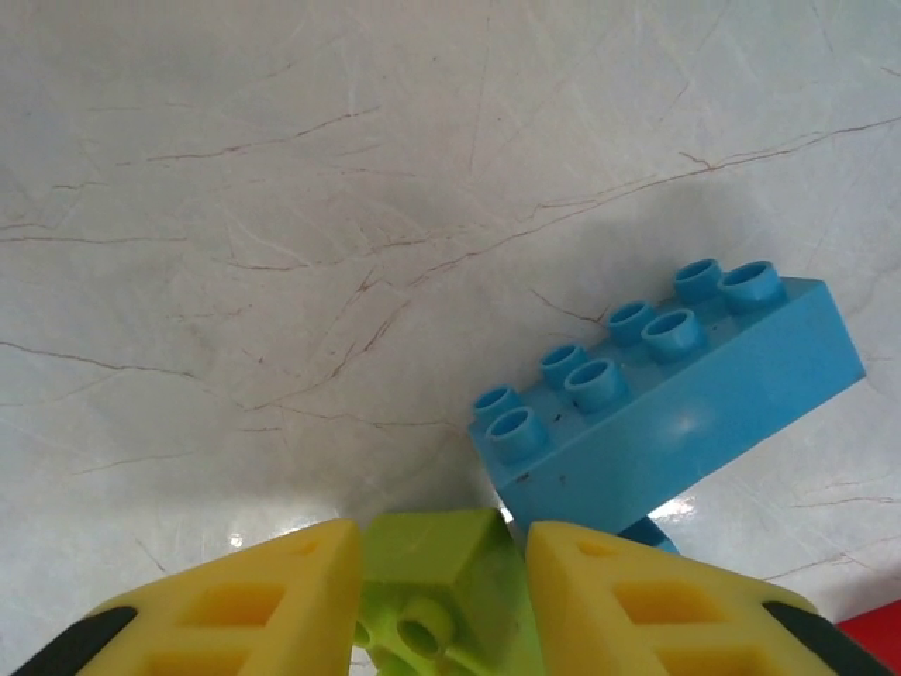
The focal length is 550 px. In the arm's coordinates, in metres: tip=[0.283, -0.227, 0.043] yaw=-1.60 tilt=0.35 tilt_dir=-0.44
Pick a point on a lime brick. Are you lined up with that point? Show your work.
Lime brick: at (438, 583)
Spot straight below the gripper: (447, 549)
Gap right in the picture ≈ -0.002 m
Gap up in the picture ≈ -0.003 m
Picture right, in the arm's axes = (cos(yaw), sin(yaw)) = (cos(-1.60), sin(-1.60)) = (-0.029, -1.000)
Picture up, in the arm's axes = (-sin(yaw), cos(yaw)) = (1.000, -0.029)
Move = gap right × picture right + gap up × picture up = -0.002 × (-0.029, -1.000) + (-0.003) × (1.000, -0.029) = (-0.003, 0.002) m
Goal = tip + move = (0.283, -0.227) + (-0.003, 0.002) = (0.280, -0.225) m
Distance to move = √((-0.003)² + 0.002²) = 0.004 m
Lined up (within 0.02 m)? 0.004 < 0.02, so yes
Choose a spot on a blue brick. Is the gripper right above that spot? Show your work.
Blue brick: at (662, 387)
Spot straight below the gripper: (447, 549)
Gap right in the picture ≈ 0.034 m
Gap up in the picture ≈ 0.027 m
Picture right, in the arm's axes = (cos(yaw), sin(yaw)) = (cos(-1.60), sin(-1.60)) = (-0.029, -1.000)
Picture up, in the arm's axes = (-sin(yaw), cos(yaw)) = (1.000, -0.029)
Move = gap right × picture right + gap up × picture up = 0.034 × (-0.029, -1.000) + 0.027 × (1.000, -0.029) = (0.026, -0.035) m
Goal = tip + move = (0.283, -0.227) + (0.026, -0.035) = (0.309, -0.262) m
Distance to move = √(0.026² + (-0.035)²) = 0.044 m
Lined up (within 0.02 m)? 0.044 ≥ 0.02, so no
